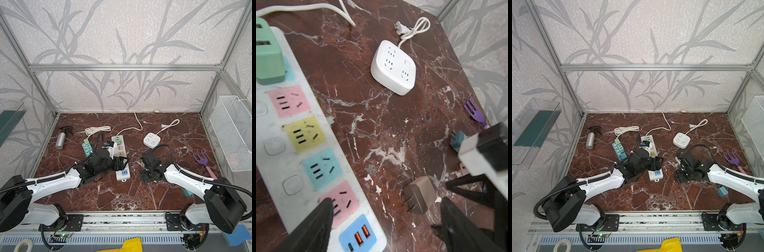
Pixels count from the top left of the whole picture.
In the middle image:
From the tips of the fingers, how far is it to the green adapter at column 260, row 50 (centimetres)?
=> The gap from the gripper tips to the green adapter at column 260, row 50 is around 16.5 centimeters.
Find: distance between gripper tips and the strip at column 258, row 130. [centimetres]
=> Measured at the fingertips, my distance to the strip at column 258, row 130 is 14.7 centimeters.
